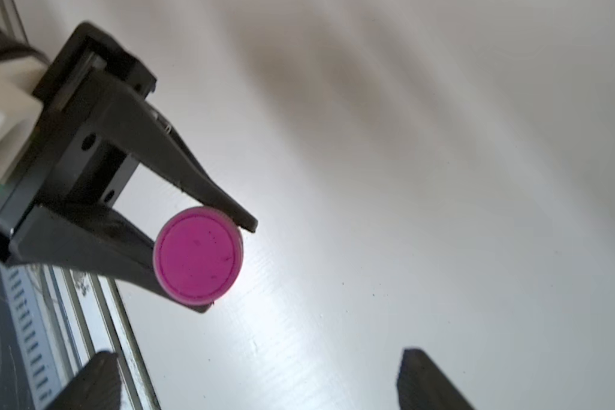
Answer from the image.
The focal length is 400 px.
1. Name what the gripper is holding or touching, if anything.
A round magenta, cap-like object
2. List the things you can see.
Black gripper, round magenta object, pale surface, metallic rails, slotted strip, dark blurry shapes
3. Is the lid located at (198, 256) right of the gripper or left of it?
Left.
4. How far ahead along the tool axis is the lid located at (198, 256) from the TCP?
62 millimetres.
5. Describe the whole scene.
A black two-fingered gripper reaches in from the left, with a round magenta object between its fingertips. Behind it is a smooth, pale grey-white surface with soft shadows and reflections. Metallic rails and a strip with dark slots run along the lower left, and dark, blurry shapes poke in at the bottom edge.
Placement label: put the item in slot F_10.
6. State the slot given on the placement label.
The label gives slot F_10.
